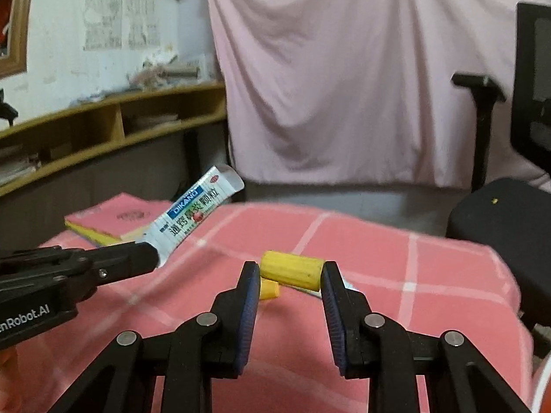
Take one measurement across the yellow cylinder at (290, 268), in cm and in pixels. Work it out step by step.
Actual size ≈ 1.5 cm
Edge pixels: (288, 286), (293, 254)
Apparent size = √((293 - 288)² + (286 - 254)²) = 32 px
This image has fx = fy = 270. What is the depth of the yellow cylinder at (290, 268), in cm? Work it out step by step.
Distance from the camera = focal length × actual size / apparent size = 270 × 1.5 / 32 = 12.7 cm
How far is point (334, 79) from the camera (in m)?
0.890
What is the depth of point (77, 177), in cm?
85.7
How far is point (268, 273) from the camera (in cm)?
12.4
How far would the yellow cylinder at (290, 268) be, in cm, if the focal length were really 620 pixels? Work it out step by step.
Distance from the camera = focal length × actual size / apparent size = 620 × 1.5 / 32 = 29.1 cm
